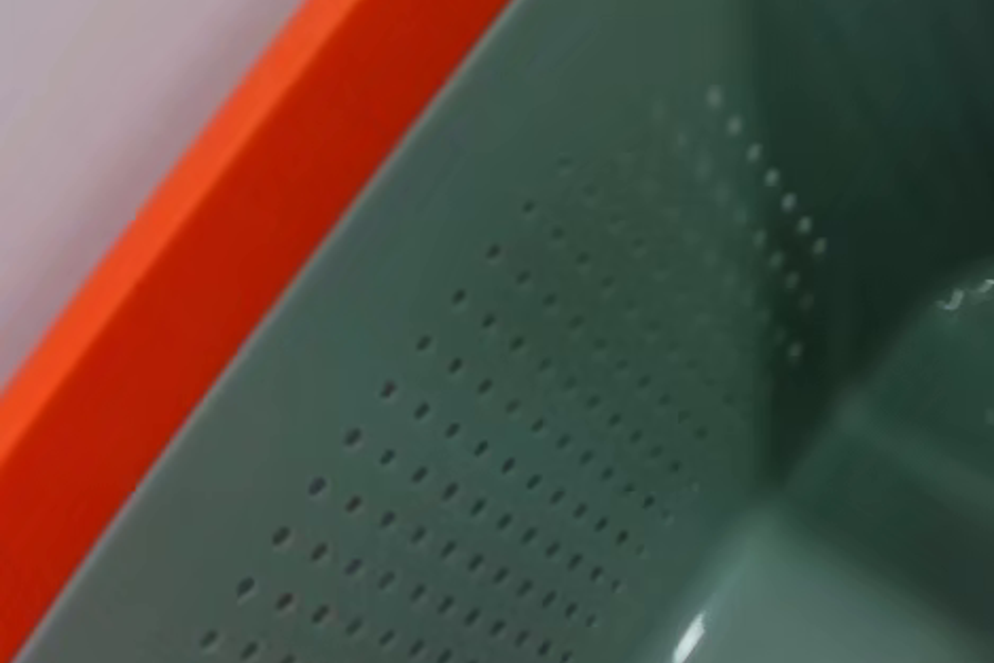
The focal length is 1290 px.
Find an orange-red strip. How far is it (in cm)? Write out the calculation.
Pixel: (149, 333)
Opposite edges: (197, 142), (323, 238)
Span in the image = √((323 − 197)² + (238 − 142)²) = 158 px
Actual span ≈ 2.3 cm
Depth = focal length × actual span ÷ span in the image = 1290 × 2.3 ÷ 158 = 18.8 cm
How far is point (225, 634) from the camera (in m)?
0.222
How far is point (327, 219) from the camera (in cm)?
19.9
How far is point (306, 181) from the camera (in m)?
0.193
